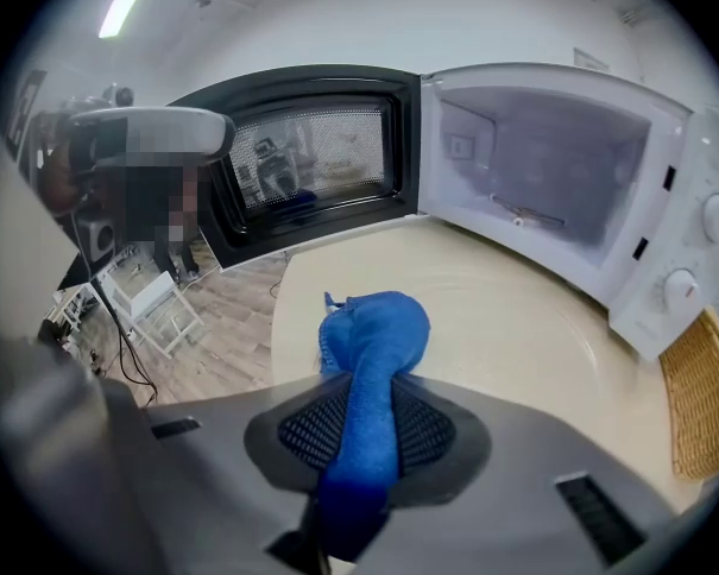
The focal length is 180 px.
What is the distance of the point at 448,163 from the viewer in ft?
0.967

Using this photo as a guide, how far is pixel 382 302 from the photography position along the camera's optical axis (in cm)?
12.2

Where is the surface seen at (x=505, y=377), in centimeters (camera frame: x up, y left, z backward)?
(-7.0, -11.2, -10.6)

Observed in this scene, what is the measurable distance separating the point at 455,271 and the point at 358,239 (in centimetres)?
16.0

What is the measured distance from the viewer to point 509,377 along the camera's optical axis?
0.347 ft

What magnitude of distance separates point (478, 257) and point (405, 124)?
225 millimetres

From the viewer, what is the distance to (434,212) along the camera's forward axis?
293 millimetres

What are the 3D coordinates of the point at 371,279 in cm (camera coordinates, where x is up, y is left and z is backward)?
(0.9, -1.4, -21.0)

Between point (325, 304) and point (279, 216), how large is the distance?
15.1 centimetres

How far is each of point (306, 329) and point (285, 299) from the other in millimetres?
54

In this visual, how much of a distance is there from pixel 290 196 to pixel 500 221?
304mm

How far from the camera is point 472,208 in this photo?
23.9 centimetres

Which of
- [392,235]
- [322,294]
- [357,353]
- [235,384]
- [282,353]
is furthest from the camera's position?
[235,384]

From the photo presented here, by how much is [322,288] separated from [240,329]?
51.91 inches

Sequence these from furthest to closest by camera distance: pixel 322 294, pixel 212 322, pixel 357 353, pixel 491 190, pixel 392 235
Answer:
pixel 212 322, pixel 491 190, pixel 392 235, pixel 322 294, pixel 357 353

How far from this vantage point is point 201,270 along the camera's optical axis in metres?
1.901

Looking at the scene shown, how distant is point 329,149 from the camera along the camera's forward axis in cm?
21.3

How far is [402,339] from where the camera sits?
0.341 ft

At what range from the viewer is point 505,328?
137 millimetres

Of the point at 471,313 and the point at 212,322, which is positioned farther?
the point at 212,322

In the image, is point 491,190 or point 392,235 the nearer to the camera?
point 392,235

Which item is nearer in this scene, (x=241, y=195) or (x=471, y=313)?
(x=471, y=313)

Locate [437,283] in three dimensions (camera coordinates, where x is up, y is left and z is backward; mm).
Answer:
(5, -89, -193)
